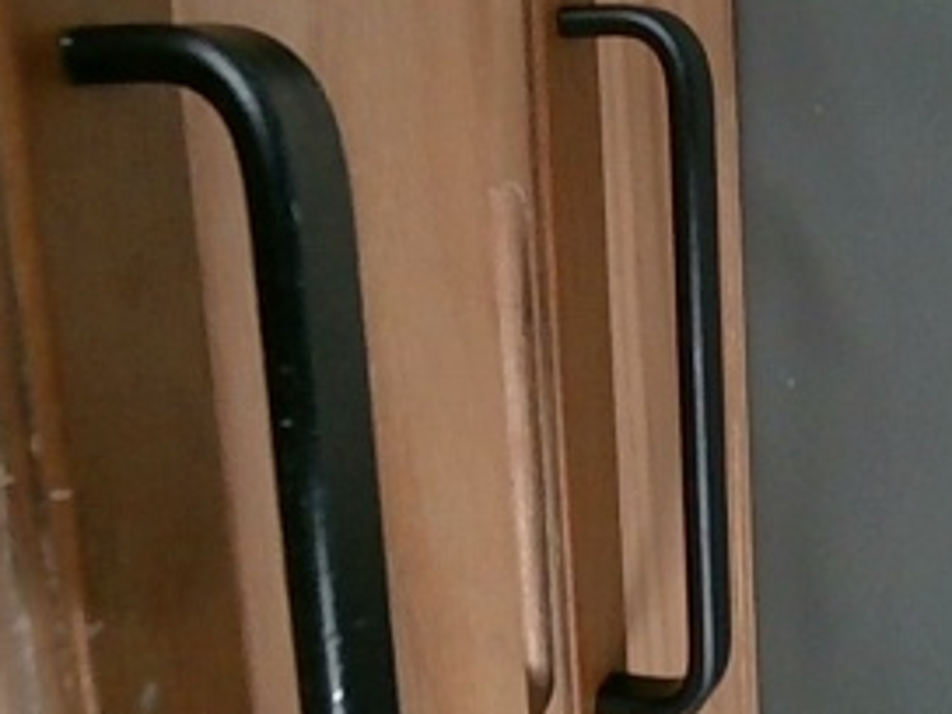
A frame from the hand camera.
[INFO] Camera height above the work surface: 41 cm
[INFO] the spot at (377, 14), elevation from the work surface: 21 cm
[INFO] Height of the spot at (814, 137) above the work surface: 0 cm
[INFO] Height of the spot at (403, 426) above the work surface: 21 cm
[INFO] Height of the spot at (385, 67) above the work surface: 21 cm
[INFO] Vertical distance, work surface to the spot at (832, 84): 0 cm
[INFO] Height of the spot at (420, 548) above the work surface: 21 cm
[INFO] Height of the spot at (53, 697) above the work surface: 30 cm
